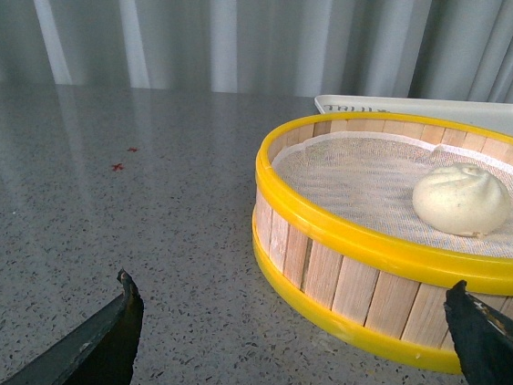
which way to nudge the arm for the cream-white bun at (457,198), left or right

right

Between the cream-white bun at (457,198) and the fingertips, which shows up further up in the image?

the cream-white bun at (457,198)

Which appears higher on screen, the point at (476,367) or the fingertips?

the fingertips

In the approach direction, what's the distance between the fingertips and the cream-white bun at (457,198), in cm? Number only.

12.8

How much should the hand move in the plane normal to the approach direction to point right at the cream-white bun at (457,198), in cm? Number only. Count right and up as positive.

(11.7, -3.0)

